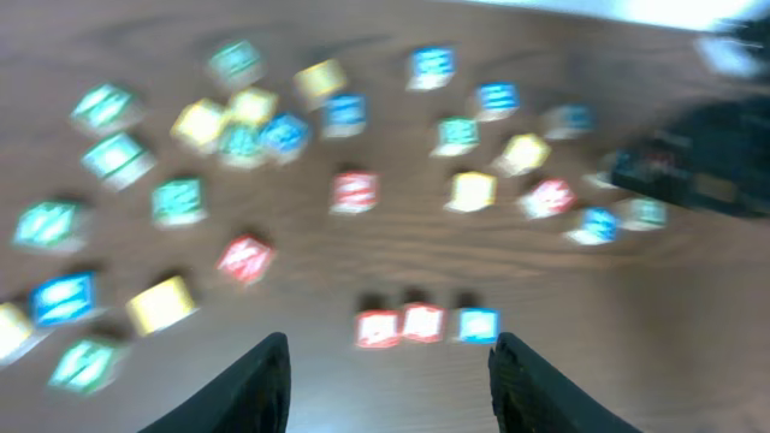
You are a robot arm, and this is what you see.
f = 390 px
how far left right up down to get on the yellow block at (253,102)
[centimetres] Left 12.5 centimeters, then up 0.8 centimeters
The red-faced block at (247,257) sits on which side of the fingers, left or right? Left
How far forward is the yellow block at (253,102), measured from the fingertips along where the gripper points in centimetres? 30.0 centimeters
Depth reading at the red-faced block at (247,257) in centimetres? 32.9 centimeters
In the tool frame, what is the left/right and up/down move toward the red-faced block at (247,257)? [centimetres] Left 11.8 centimeters, then down 10.4 centimeters
